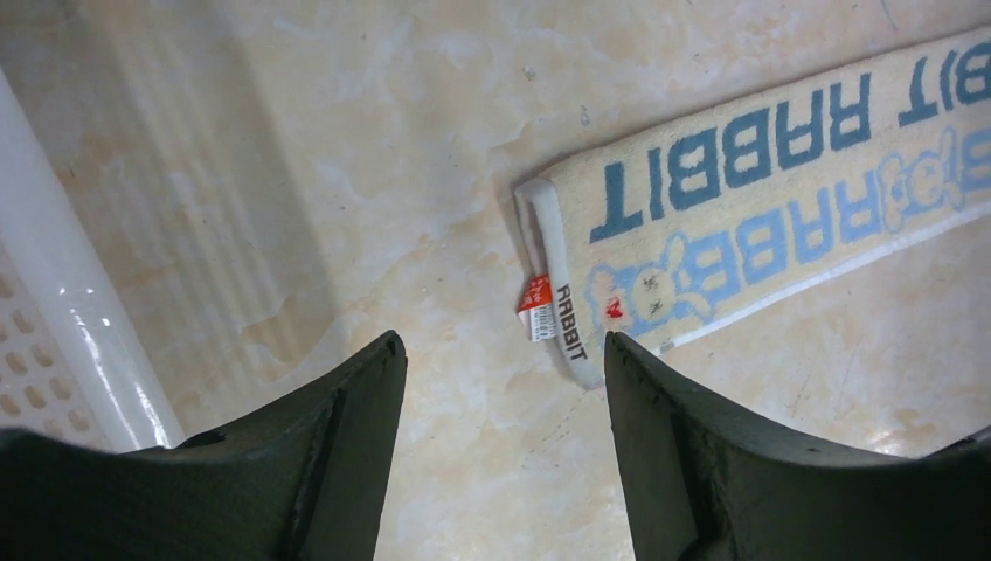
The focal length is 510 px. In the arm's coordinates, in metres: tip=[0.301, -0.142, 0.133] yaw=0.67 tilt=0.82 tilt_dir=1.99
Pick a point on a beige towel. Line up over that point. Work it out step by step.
Beige towel: pixel (693, 221)
Where the gripper would land: (444, 298)
Offset right in the image ≈ 0.147 m
Offset up in the image ≈ 0.043 m
Image right, in the arm's axes = (cos(yaw), sin(yaw)) = (cos(0.67), sin(0.67)) = (0.784, 0.621)
Image up, in the arm's axes = (-sin(yaw), cos(yaw)) = (-0.621, 0.784)
Move = offset right * image right + offset up * image up = 0.147 * (0.784, 0.621) + 0.043 * (-0.621, 0.784) = (0.089, 0.125) m
Target = tip + move = (0.301, -0.142) + (0.089, 0.125) = (0.390, -0.017) m
Distance to move = sqrt(0.089^2 + 0.125^2) = 0.153 m
Lined up before the move (within 0.02 m)? 0.153 >= 0.02, so no
